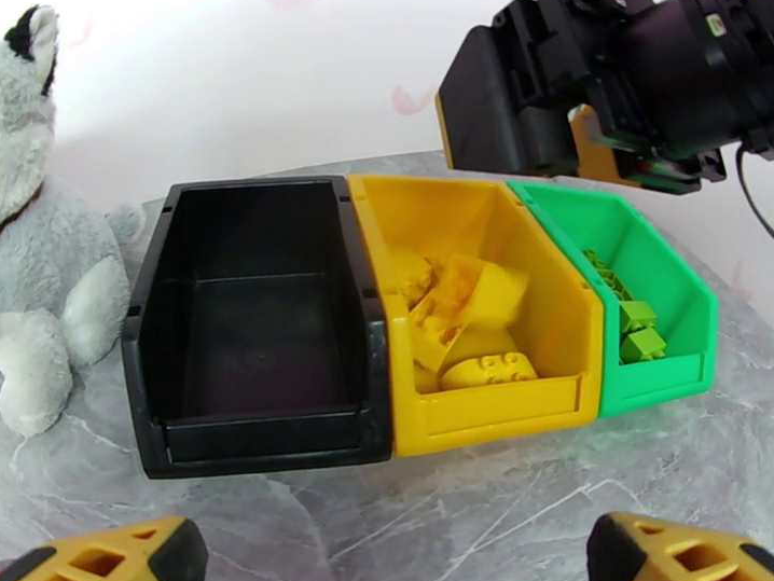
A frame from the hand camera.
Supposing the image were spun a quarter turn four times, would the plush husky lie to the right or left of the yellow lego seen at column 487, row 370?
Left
Suppose the yellow lego seen at column 487, row 370 and the plush husky trade spots. Would the yellow lego seen at column 487, row 370 then be the one farther left in the image?
Yes
If the black bin seen at column 254, row 345 were knocked straight sideways toward the closer of the photo's left and right edges, which edge would it head for, right or left?
Left
